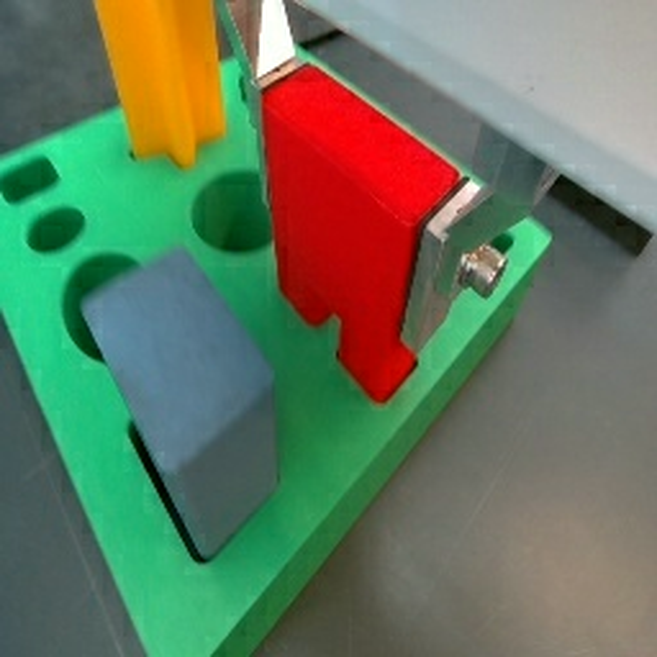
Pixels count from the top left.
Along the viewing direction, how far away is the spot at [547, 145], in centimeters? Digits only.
6
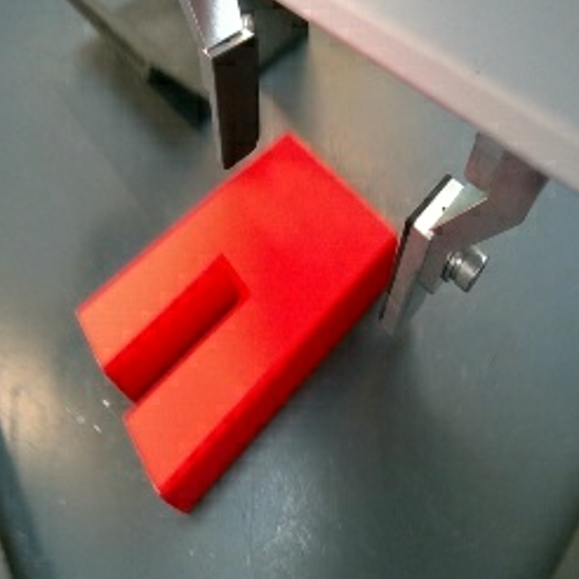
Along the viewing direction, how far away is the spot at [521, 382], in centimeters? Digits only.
13
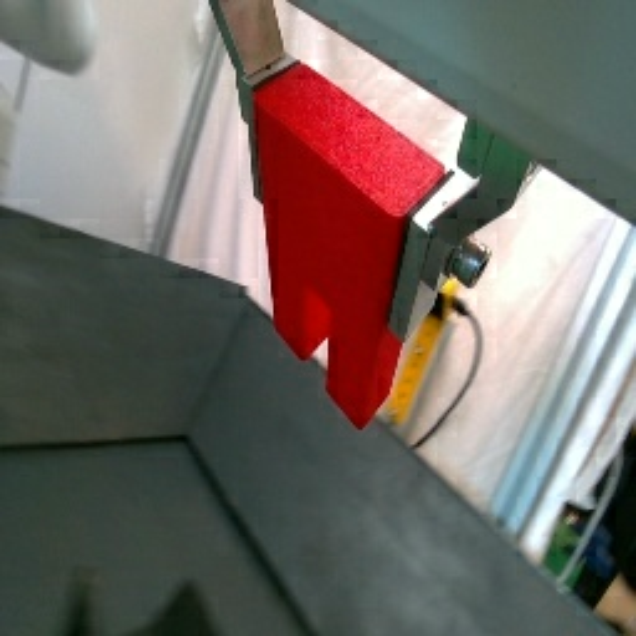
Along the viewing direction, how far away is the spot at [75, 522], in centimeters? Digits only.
38
